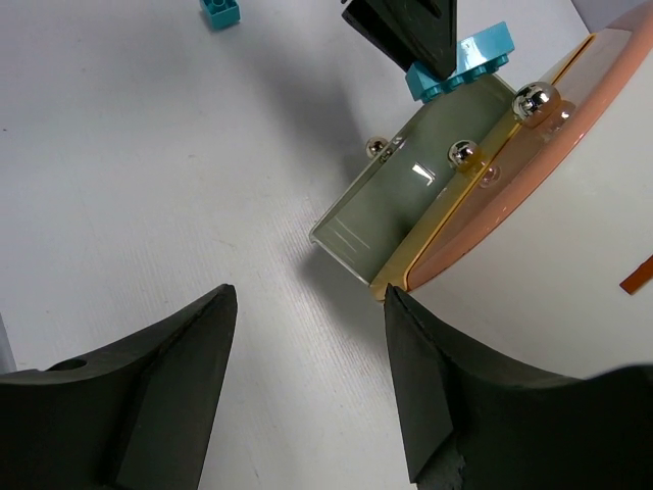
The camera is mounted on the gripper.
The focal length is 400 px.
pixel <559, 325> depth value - 0.18 m.
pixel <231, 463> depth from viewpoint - 0.34 m.
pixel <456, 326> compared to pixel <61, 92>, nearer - Pixel <456, 326>.
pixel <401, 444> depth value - 0.36 m.
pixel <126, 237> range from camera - 0.37 m.
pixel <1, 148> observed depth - 0.38 m.
